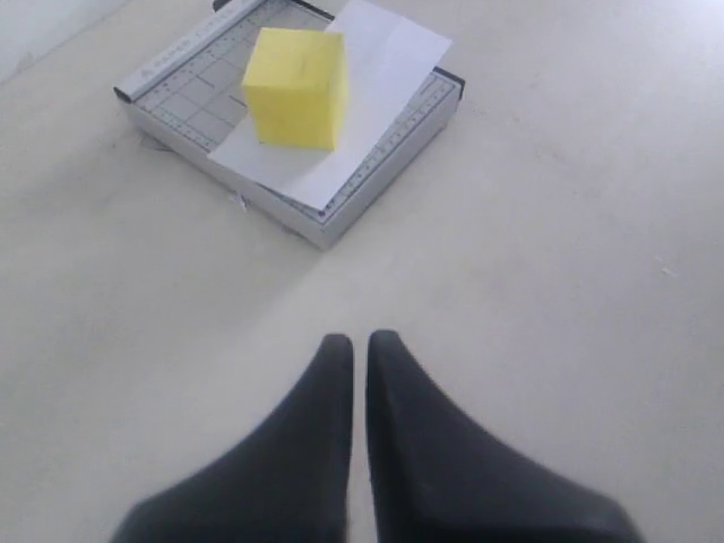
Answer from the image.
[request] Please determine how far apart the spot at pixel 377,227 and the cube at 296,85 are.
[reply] approximately 11.5 cm
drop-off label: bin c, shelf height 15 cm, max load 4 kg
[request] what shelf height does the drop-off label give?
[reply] the label gives a shelf height of 15 cm.
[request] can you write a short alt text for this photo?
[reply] a yellow block sits on white paper on top of a paper cutter, with dark gripper fingers in the foreground.
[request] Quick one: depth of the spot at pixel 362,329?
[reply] approximately 36.8 cm
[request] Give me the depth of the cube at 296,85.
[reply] approximately 35.6 cm
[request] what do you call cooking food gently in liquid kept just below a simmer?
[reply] poaching
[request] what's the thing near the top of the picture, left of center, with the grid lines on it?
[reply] it's a paper cutter with a gridded cutting board.
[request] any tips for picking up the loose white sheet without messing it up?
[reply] lift it gently by one edge after clearing whatever is resting on it, so it doesn't crease or tear.
